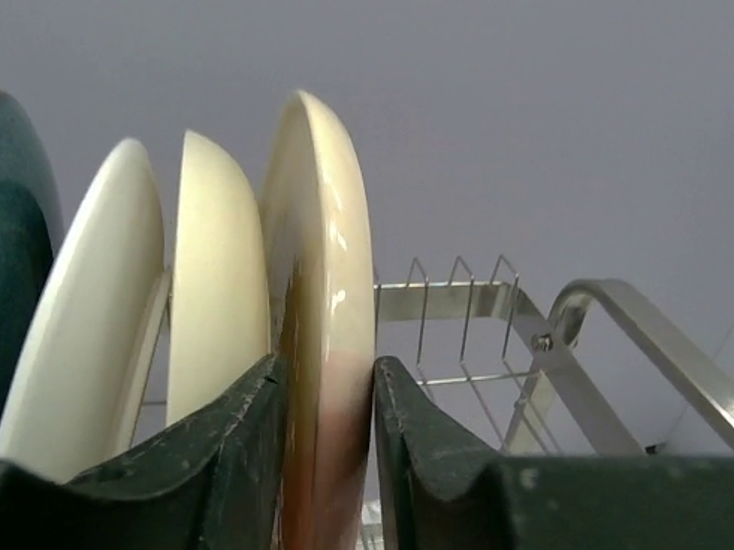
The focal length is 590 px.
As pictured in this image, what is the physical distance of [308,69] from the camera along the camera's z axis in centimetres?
41.2

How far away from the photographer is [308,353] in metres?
0.141

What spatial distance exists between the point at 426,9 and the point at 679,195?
0.306 metres

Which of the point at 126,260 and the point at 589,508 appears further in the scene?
the point at 126,260

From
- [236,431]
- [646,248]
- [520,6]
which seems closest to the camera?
[236,431]

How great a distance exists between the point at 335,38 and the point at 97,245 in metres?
0.303

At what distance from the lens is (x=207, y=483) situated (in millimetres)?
70

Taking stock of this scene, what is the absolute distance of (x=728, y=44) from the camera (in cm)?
48.6

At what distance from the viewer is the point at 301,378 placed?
0.475 ft

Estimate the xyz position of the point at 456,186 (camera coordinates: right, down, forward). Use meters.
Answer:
(0.073, -0.072, 0.484)

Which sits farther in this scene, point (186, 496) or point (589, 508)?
point (186, 496)

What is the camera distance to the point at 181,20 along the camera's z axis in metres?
0.377

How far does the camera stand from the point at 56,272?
138 millimetres

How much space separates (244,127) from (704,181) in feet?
1.385

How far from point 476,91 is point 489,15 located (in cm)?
5.3

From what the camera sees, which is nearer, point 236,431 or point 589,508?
point 589,508

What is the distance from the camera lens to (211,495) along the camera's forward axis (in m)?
0.071

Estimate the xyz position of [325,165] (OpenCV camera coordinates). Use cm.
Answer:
(-1.1, -2.8, 15.2)

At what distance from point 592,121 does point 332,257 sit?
16.53 inches

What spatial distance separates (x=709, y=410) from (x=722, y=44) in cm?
37.3

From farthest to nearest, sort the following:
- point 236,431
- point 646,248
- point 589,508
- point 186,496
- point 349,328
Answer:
point 646,248 → point 349,328 → point 236,431 → point 186,496 → point 589,508

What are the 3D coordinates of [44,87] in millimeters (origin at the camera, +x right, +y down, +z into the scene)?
(-209, -121, 376)

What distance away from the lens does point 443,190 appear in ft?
1.584
